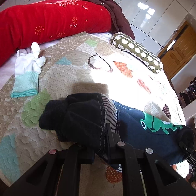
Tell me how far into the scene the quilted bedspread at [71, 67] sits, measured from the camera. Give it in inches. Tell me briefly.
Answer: 10.1 inches or so.
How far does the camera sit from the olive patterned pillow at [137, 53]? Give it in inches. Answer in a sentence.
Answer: I'd say 20.2 inches.
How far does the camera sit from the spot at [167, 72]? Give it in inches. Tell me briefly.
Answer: Close to 91.4 inches.
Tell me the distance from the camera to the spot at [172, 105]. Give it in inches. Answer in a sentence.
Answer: The depth is 16.2 inches.
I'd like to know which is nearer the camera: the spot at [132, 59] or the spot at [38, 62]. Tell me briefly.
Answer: Should be the spot at [38, 62].
